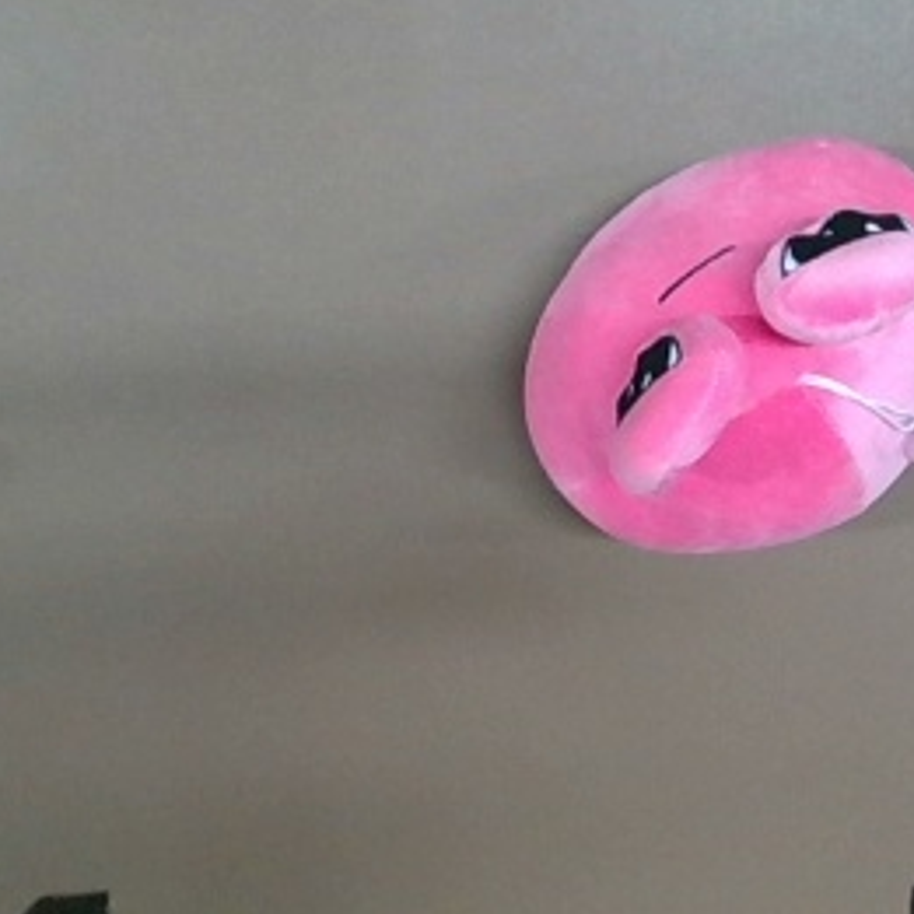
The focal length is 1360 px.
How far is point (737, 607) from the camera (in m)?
0.648
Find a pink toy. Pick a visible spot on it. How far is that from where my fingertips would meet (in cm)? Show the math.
Where the fingertips would meet: pixel (514, 912), depth ≈ 16.4 cm
Pink toy: pixel (747, 344), depth ≈ 46.5 cm
Forward = object depth − fingertip depth = 46.5 − 16.4 = 30.1 cm
Right of the fingertips ≈ 6.0 cm
Down from the fingertips ≈ -8.5 cm
Distance = √(forward² + right² + down²) = √(30.1² + 6.0² + (-8.5)²) = 31.8 cm
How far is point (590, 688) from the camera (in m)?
0.661
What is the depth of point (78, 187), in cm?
62.4
